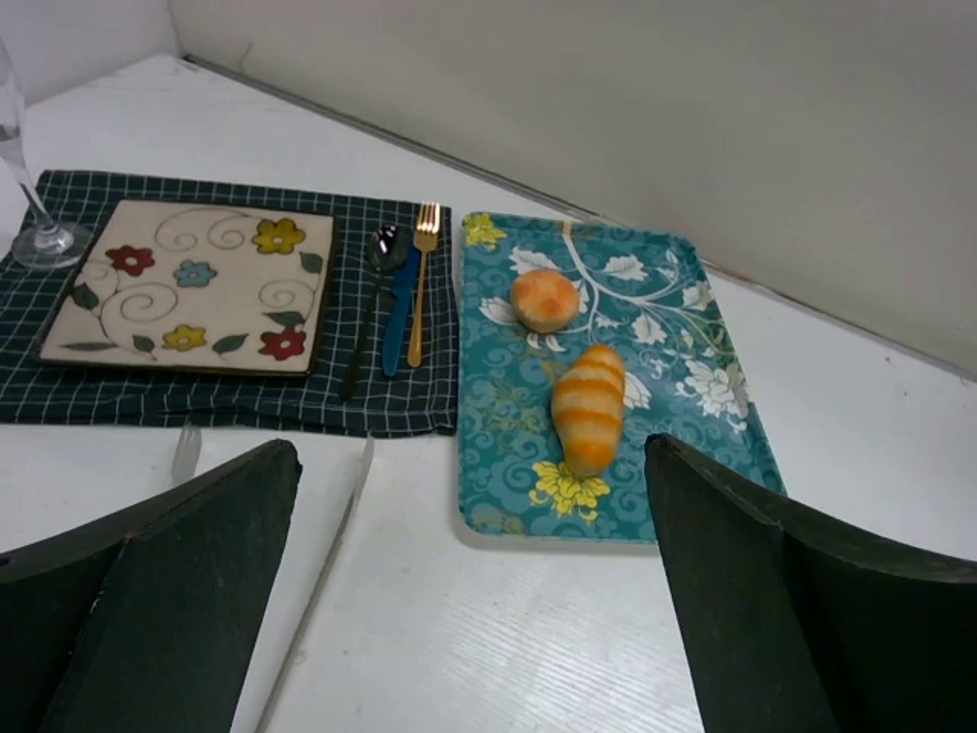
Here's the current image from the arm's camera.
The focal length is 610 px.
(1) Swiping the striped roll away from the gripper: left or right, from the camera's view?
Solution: right
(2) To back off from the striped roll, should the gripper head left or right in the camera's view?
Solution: left
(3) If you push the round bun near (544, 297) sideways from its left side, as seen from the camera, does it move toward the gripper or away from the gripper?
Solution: away from the gripper
